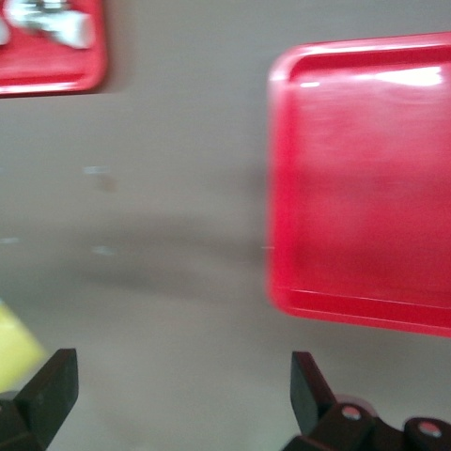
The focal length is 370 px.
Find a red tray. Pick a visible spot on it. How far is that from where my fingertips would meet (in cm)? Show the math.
Where the fingertips would meet: pixel (187, 359), depth ≈ 16.4 cm
Red tray: pixel (390, 202), depth ≈ 43.4 cm
Ahead = object depth - fingertip depth = 43.4 - 16.4 = 27.0 cm
Right of the fingertips ≈ 22.5 cm
Down from the fingertips ≈ -8.9 cm
Distance = √(ahead² + right² + down²) = √(27.0² + 22.5² + (-8.9)²) = 36.3 cm
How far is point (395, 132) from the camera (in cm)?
41.2
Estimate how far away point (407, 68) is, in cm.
38.9
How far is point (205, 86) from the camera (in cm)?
46.7
